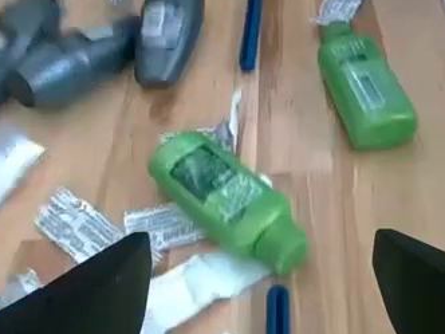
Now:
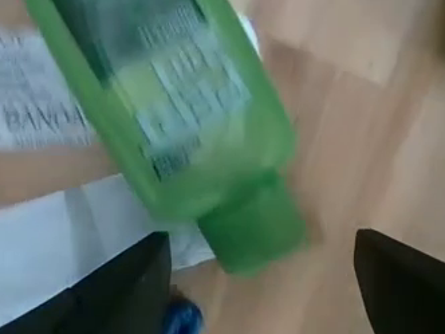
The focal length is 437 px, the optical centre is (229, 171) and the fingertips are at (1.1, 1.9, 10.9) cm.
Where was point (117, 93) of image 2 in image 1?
[208, 203]
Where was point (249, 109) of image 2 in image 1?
[262, 194]
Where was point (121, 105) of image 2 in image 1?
[211, 207]
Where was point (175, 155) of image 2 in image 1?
[236, 217]
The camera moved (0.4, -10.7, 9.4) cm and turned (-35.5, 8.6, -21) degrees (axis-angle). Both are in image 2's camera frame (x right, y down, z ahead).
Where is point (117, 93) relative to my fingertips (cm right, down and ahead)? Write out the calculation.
In image 1: (208, 203)
Lens distortion: small
Without the rotation = (208, 203) rotated by (35.5, -8.6, 21) degrees = (176, -118)
Shift in y = -118 - 93 = -211 px
Pixels from centre = -118 - 171 = -289 px
Depth = (focal length * move down - pixels from centre * move ahead) / shift = (437 * (-10.7) - (-289) * 9.4) / (-211) = (-4675.9 - (-2716.6)) / (-211) = -1959.3 / (-211) = 9.3 cm
Right of the camera = (x - centre x) * depth / focal length = (117 - 229) * 9.3 / 437 = -2.4 cm
Down from the camera = (y - centre y) * depth / focal length = (93 - 171) * 9.3 / 437 = -1.7 cm
Offset = (right, down, depth) - fingertips = (-2.4, -1.7, 9.3) - (1.1, 1.9, 10.9) = (-3.5, -3.6, -1.6) cm
If I closed now, would that point be between the fingertips? no
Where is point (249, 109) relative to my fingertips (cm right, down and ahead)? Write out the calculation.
In image 1: (262, 194)
Lens distortion: small
Without the rotation = (262, 194) rotated by (35.5, -8.6, 21) degrees = (240, -101)
Shift in y = -101 - 109 = -210 px
Pixels from centre = -101 - 171 = -272 px
Depth = (focal length * move down - pixels from centre * move ahead) / shift = (437 * (-10.7) - (-272) * 9.4) / (-210) = (-4675.9 - (-2556.8)) / (-210) = -2119.1 / (-210) = 10.1 cm
Right of the camera = (x - centre x) * depth / focal length = (249 - 229) * 10.1 / 437 = 0.5 cm
Down from the camera = (y - centre y) * depth / focal length = (109 - 171) * 10.1 / 437 = -1.4 cm
Offset = (right, down, depth) - fingertips = (0.5, -1.4, 10.1) - (1.1, 1.9, 10.9) = (-0.6, -3.3, -0.8) cm
If I closed now, would that point be between the fingertips? no
